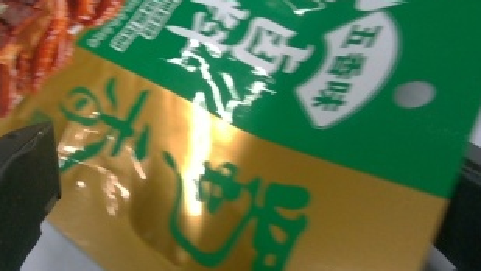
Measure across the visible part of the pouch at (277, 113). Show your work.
Actual size ~ 15.5 cm
Edges: (13, 113), (477, 113)
Size in pixels = 477 - 13 = 464 px
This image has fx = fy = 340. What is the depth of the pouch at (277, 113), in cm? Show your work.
Distance = focal length * actual size / size in pixels = 340 * 15.5 / 464 = 11.4 cm
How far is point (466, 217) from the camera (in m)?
0.067
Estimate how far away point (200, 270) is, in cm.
9.5
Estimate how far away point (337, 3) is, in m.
0.116
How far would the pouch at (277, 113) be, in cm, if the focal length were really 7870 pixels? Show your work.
Distance = focal length * actual size / size in pixels = 7870 * 15.5 / 464 = 262.9 cm
